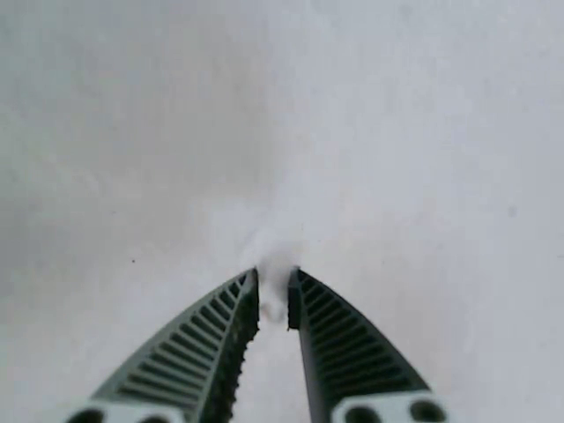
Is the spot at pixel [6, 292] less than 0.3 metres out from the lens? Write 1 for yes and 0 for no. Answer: 1
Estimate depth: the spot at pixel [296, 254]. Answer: 0.159 metres
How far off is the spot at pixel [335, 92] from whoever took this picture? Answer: 0.157 metres
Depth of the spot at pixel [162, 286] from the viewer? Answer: 0.148 metres
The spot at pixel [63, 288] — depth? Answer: 0.141 metres
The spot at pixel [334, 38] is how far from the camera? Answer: 0.155 metres
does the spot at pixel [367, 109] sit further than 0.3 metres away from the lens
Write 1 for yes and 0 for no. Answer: 0
